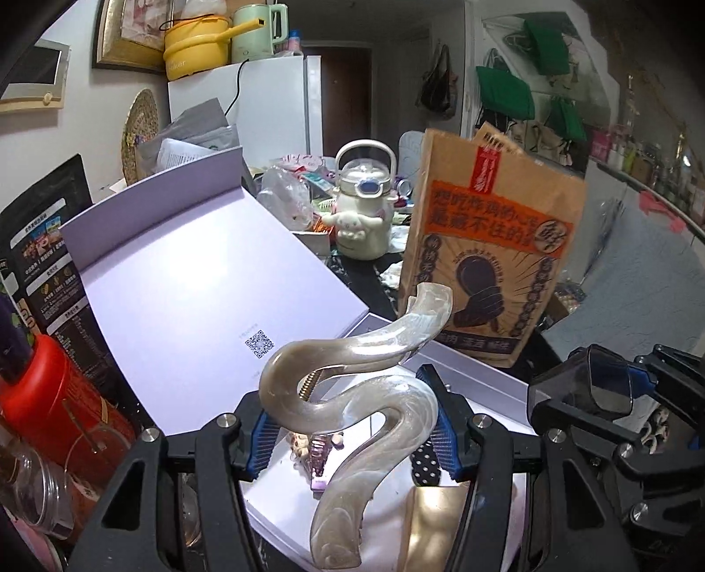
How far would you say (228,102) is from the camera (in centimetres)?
61.3

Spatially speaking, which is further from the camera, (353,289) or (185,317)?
(353,289)

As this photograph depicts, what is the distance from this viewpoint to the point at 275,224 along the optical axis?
28.8cm

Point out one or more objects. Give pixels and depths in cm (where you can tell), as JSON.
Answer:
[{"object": "red canister", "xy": [57, 404]}, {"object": "glass jar", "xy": [31, 489]}, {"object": "white character kettle", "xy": [361, 211], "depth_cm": 38.9}, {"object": "open lavender box", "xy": [480, 378], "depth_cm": 23.4}]

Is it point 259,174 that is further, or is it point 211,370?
point 259,174

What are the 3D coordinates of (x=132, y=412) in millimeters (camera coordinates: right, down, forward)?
(-260, 137, 220)

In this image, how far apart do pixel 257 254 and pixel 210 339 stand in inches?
3.96

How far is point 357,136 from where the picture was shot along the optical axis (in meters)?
3.295

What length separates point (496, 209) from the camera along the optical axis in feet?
0.609

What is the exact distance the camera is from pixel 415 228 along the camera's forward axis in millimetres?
215

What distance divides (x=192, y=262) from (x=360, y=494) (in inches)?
9.37

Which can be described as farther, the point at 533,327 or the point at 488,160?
the point at 533,327

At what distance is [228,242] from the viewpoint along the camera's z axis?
251 millimetres

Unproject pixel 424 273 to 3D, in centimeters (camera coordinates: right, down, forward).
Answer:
(6.6, -2.2, 23.6)

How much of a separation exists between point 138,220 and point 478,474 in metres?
0.314

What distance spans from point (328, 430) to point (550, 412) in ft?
0.294

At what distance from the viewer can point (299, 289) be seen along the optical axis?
0.259 meters

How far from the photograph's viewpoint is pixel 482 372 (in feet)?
0.753
